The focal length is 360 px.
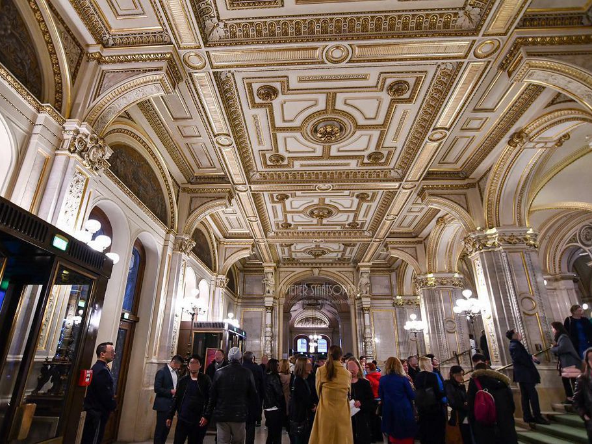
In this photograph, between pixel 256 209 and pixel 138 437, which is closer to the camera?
pixel 138 437

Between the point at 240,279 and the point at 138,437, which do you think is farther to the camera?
the point at 240,279

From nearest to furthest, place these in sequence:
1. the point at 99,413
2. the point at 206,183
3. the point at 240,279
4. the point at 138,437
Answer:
1. the point at 99,413
2. the point at 138,437
3. the point at 206,183
4. the point at 240,279

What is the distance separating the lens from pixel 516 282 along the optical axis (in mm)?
8371

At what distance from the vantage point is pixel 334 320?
34.6 metres

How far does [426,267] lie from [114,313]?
10.8 meters

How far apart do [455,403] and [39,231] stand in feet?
16.7

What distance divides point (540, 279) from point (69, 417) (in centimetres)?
930

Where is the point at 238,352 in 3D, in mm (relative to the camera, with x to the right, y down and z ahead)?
(-688, 1548, 4242)

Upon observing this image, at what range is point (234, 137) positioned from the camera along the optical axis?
25.5 ft

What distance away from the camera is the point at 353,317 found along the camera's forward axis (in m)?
17.5

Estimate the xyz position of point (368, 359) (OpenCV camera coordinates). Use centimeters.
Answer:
(317, 604, 1591)

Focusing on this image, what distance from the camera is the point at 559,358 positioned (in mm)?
5933

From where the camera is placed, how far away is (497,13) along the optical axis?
501 cm

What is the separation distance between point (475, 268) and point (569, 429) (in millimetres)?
4170

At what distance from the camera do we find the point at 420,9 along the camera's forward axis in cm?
504

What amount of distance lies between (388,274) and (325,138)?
38.8 feet

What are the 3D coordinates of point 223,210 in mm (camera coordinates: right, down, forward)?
(-2439, -395, 12060)

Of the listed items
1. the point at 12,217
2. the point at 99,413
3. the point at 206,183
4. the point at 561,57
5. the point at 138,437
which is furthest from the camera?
the point at 206,183

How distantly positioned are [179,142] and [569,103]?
7.79m

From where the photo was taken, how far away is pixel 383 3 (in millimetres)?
4949

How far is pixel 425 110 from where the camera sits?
23.4 ft

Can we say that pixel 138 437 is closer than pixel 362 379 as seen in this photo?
No
